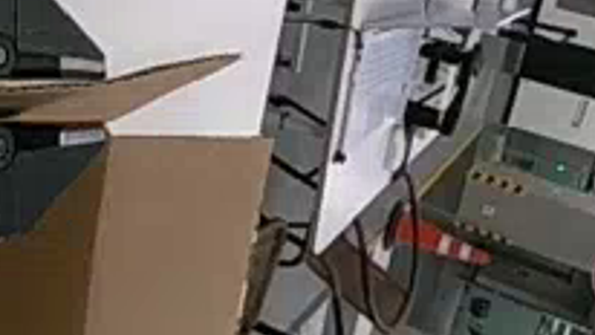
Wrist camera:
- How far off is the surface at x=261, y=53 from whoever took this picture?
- It's roughly 0.55 m from the lens.
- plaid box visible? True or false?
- false
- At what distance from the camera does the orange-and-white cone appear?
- 4.89 m, roughly.
